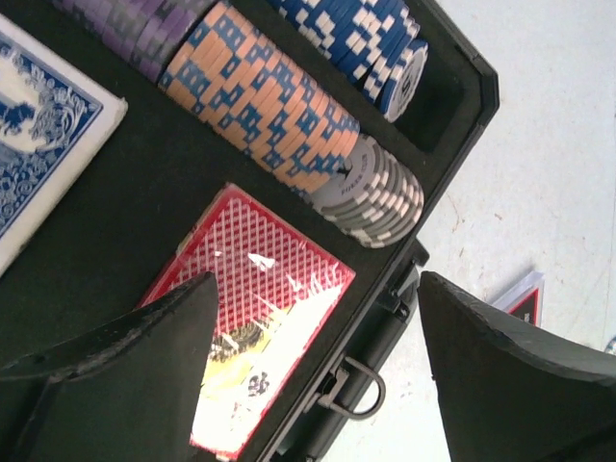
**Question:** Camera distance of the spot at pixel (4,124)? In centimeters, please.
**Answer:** Roughly 12.9 centimeters

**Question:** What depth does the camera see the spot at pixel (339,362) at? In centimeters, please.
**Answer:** Roughly 18.7 centimeters

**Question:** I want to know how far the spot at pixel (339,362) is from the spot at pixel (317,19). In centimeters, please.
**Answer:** Roughly 14.4 centimeters

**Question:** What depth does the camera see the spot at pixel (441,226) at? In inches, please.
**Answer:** Roughly 10.2 inches

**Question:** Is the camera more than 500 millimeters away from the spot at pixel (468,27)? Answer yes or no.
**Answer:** No

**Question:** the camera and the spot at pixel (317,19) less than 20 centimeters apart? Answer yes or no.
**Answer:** Yes

